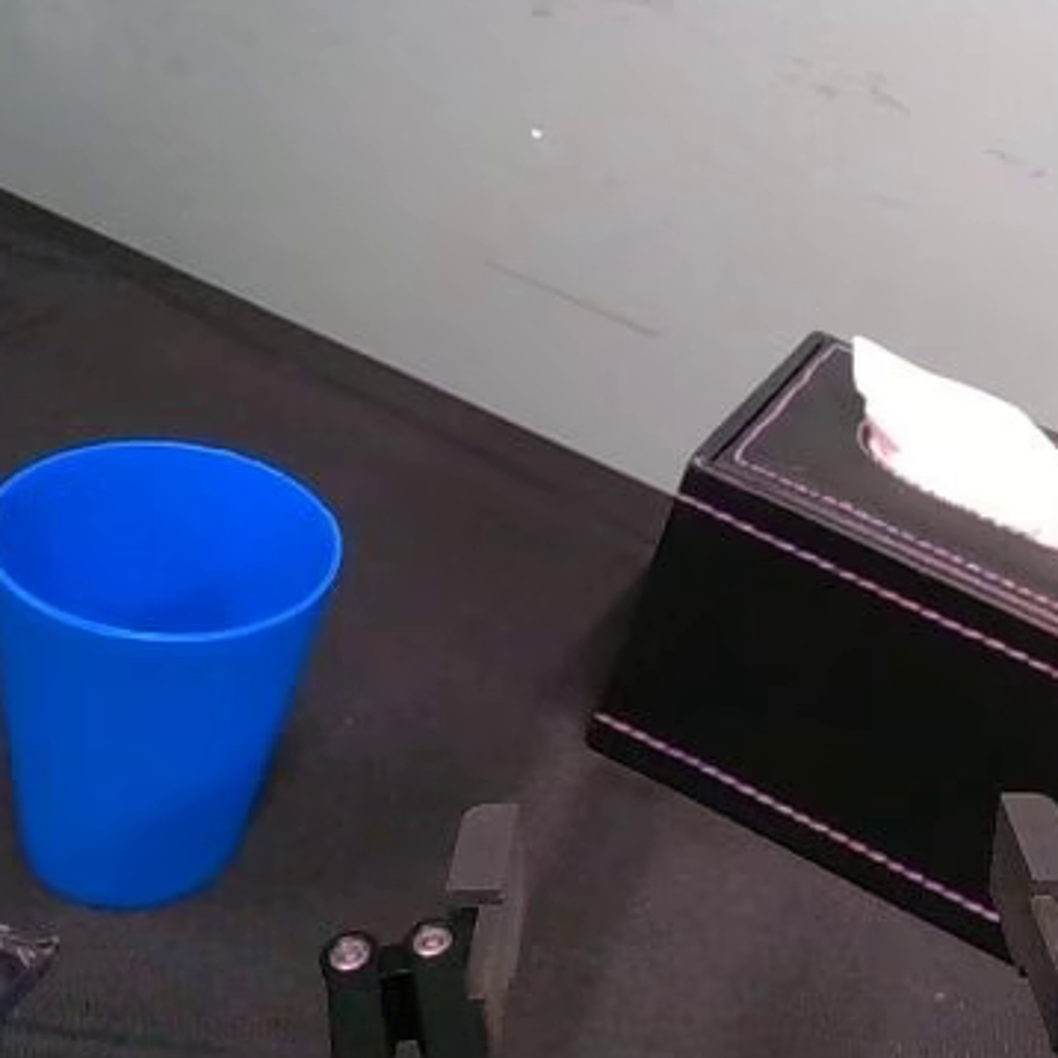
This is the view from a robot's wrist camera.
1. Estimate the distance between the camera and the blue cup @ <158, 666>. Give it in inches.
About 7.8 in.
2. Grasp planning: width of the blue cup @ <158, 666> in inches?
About 2.2 in.
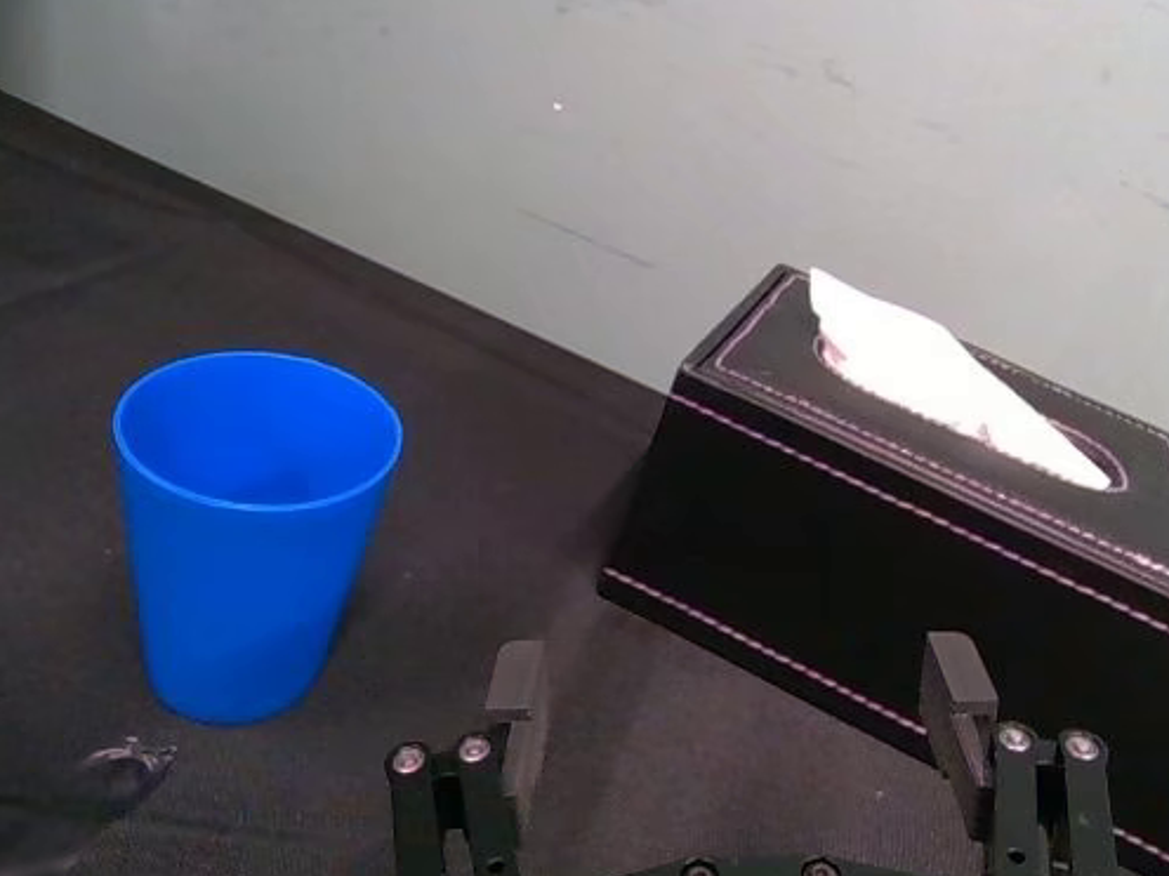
3. Estimate the distance between the camera and the blue cup @ <255, 523>. Give it in inches.
About 7.7 in.
